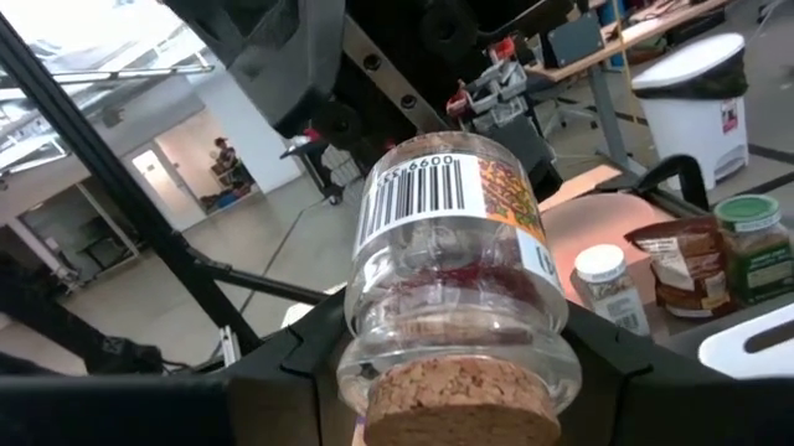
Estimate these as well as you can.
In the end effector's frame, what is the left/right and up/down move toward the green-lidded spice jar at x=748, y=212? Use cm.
30.0 cm right, 5.7 cm down
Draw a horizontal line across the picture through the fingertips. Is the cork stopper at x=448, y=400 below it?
yes
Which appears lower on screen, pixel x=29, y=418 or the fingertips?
pixel x=29, y=418
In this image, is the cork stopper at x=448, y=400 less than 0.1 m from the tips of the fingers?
yes
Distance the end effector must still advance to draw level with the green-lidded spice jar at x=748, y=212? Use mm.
roughly 241 mm
